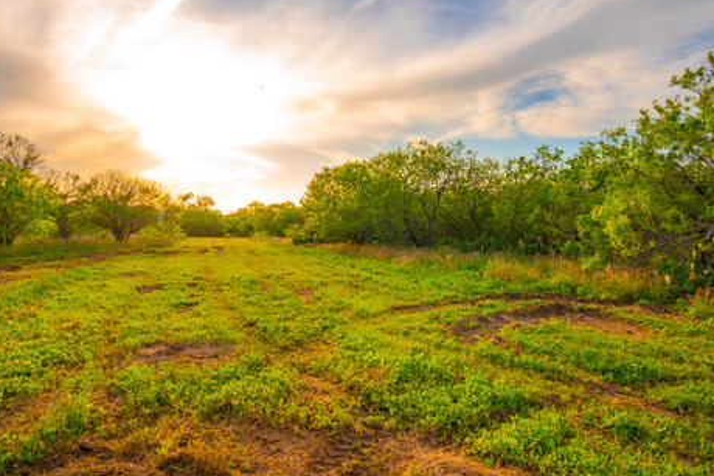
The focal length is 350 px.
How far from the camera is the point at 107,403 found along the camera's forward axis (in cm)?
505

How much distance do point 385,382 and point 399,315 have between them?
3820 millimetres

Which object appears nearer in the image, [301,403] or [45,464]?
[45,464]

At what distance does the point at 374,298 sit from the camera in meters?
11.2

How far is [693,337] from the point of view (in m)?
7.61

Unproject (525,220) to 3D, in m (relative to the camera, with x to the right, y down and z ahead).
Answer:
(10.79, -1.18, 22.64)

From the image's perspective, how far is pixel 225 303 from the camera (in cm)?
1104

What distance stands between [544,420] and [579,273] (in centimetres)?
1011

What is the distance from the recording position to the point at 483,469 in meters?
3.79

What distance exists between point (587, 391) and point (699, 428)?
4.01 feet

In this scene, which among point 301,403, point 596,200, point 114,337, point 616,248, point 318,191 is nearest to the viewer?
point 301,403

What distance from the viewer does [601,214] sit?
12.1m

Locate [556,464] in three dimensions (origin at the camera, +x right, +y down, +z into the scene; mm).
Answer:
(2072, 2334, 3851)

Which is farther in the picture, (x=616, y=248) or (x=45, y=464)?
(x=616, y=248)

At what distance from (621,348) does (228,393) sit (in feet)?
23.4

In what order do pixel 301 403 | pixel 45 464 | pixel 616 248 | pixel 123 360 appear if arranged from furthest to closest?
pixel 616 248
pixel 123 360
pixel 301 403
pixel 45 464

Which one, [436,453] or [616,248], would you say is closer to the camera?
[436,453]

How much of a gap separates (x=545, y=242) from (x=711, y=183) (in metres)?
9.53

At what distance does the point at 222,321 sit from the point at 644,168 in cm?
1404

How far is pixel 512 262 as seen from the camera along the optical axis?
1586cm

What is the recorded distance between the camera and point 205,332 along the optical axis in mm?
8011

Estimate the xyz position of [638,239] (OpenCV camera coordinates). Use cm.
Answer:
(954, 1, 1204)

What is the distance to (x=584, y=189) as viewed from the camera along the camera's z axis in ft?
61.9
